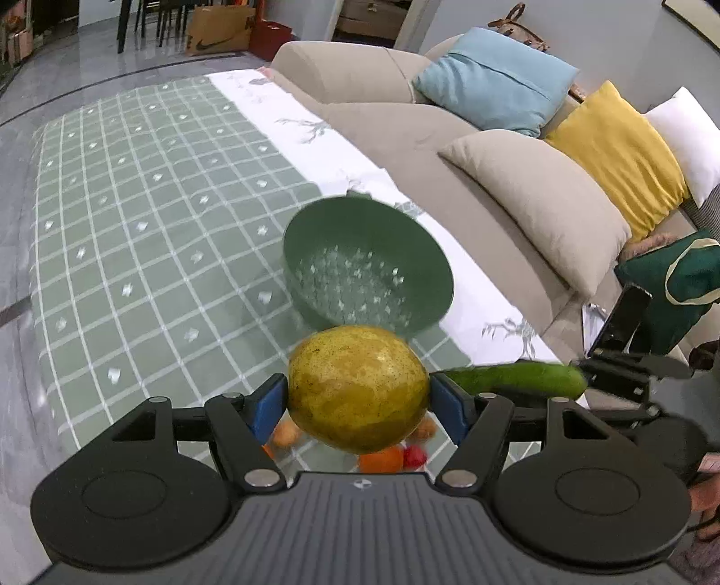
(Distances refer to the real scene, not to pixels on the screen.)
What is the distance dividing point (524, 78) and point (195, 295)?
1.068m

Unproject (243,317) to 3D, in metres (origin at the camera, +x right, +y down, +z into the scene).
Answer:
(-0.131, 0.019, 0.357)

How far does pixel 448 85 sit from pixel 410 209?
631 mm

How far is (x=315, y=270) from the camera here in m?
0.419

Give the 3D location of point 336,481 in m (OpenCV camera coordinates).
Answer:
(-0.005, 0.036, 0.060)

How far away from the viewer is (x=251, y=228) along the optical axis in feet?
1.406

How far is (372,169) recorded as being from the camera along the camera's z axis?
0.588 metres

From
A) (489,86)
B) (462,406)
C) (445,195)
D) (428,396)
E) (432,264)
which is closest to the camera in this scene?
(462,406)

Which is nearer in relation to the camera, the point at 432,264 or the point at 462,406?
the point at 462,406

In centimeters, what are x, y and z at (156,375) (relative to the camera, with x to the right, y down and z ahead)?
(-20.9, 7.7, 29.1)

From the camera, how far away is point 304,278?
407 mm

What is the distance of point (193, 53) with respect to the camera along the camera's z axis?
161.2cm

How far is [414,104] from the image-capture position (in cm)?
92.3

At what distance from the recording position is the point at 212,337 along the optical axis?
0.334m

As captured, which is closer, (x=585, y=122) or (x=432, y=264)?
(x=432, y=264)

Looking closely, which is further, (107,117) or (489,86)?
(489,86)

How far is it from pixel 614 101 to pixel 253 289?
43.02 inches

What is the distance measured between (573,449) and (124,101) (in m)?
0.900

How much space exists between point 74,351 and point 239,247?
0.246 meters

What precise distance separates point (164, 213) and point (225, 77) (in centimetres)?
54.4

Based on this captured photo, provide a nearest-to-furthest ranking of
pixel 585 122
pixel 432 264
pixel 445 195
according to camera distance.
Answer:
pixel 432 264 < pixel 445 195 < pixel 585 122

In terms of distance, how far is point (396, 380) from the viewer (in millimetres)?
131

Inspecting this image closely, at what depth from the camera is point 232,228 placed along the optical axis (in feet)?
1.371
